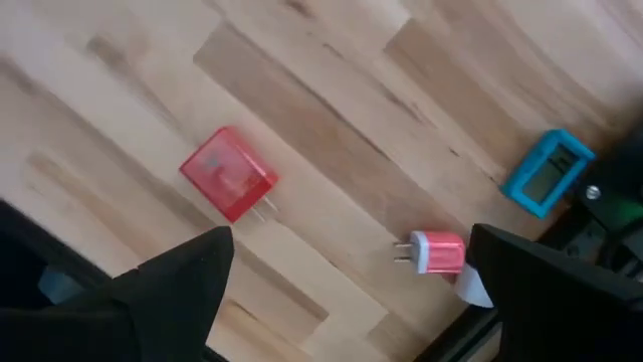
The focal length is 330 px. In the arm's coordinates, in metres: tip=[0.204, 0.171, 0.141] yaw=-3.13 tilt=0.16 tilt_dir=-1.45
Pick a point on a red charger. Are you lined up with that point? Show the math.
Red charger: at (229, 171)
Spot straight below the gripper: (345, 166)
Gap right in the image ≈ -0.082 m
Gap up in the image ≈ 0.001 m
Image right, in the arm's axes = (cos(yaw), sin(yaw)) = (cos(-3.13), sin(-3.13)) = (-1.000, -0.012)
Image up, in the arm's axes = (-sin(yaw), cos(yaw)) = (0.012, -1.000)
Move = gap right * image right + gap up * image up = -0.082 * (-1.000, -0.012) + 0.001 * (0.012, -1.000) = (0.082, 0.000) m
Target = tip + move = (0.204, 0.171) + (0.082, 0.000) = (0.286, 0.171) m
Length of the move = sqrt(0.082^2 + 0.000^2) = 0.082 m
Lined up (within 0.02 m)? 0.082 >= 0.02, so no
